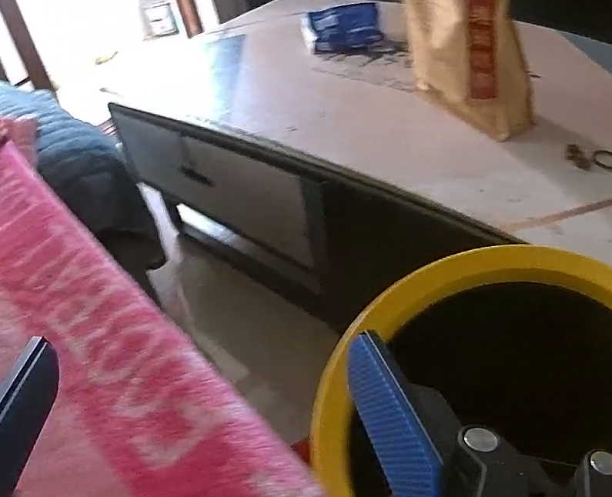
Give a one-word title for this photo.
Indoors
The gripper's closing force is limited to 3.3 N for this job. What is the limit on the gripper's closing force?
The gripper's closing force is limited to 3.3 N.
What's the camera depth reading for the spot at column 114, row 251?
about 0.746 m
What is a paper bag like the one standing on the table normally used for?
It is normally used for carrying or holding things such as food or shopping.
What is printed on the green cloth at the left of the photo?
The cloth with pale lettering at the left is pink, not green, and its lettering is too blurry to read clearly.
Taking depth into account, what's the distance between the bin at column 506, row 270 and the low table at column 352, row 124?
about 0.399 m
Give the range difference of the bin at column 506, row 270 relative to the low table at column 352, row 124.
about -0.339 m
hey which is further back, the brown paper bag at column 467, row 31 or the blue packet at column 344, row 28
the blue packet
